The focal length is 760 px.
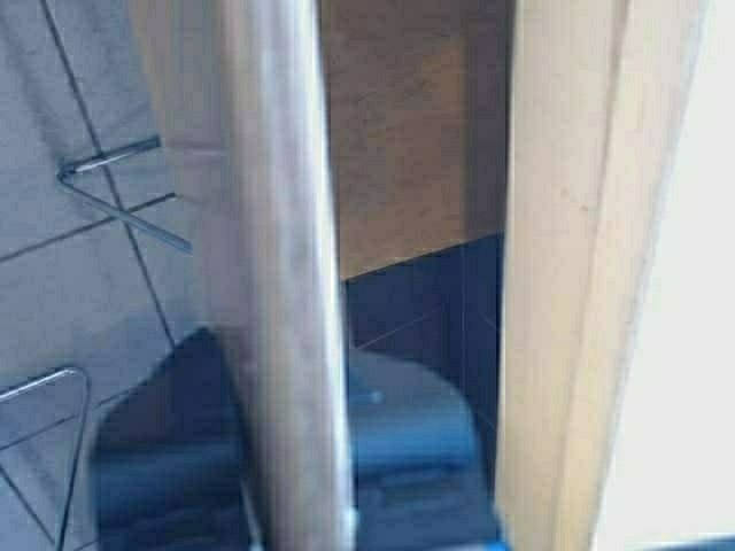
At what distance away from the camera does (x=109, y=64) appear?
77.1 cm

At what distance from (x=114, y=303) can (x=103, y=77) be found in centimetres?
28.5

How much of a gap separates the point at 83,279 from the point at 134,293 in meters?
0.066

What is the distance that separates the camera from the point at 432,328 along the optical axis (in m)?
1.213

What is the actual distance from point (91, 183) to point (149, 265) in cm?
13.4

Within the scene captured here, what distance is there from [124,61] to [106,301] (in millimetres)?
297

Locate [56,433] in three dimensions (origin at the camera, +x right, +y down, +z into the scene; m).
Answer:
(-0.412, 0.183, 1.018)

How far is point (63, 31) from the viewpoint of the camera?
2.409ft

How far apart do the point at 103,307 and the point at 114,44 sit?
32.3cm

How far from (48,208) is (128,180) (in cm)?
8.8

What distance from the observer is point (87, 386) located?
0.994 meters

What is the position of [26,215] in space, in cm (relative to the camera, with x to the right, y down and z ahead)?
(-36.4, -8.7, 82.0)

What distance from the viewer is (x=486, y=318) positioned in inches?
48.04

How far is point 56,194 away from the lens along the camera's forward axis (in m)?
0.821

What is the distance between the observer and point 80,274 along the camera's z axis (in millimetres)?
892

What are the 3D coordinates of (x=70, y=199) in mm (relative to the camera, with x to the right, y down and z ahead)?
(-322, -106, 832)

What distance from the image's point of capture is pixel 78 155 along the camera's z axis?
806 millimetres

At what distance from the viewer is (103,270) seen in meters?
0.903
